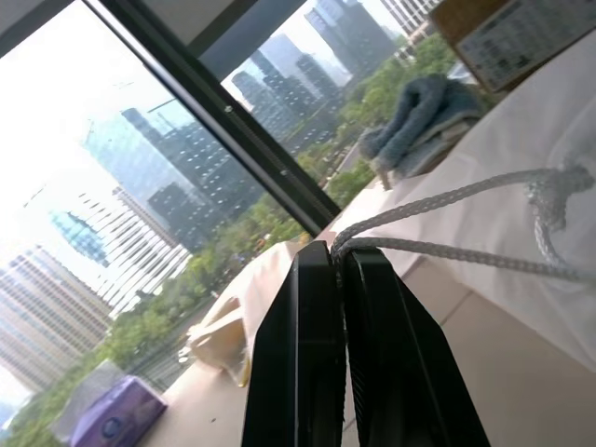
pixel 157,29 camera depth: 38.1 inches
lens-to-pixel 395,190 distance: 16.3 inches
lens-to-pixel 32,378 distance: 39.6 inches
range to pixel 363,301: 2.7 inches
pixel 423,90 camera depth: 13.9 inches
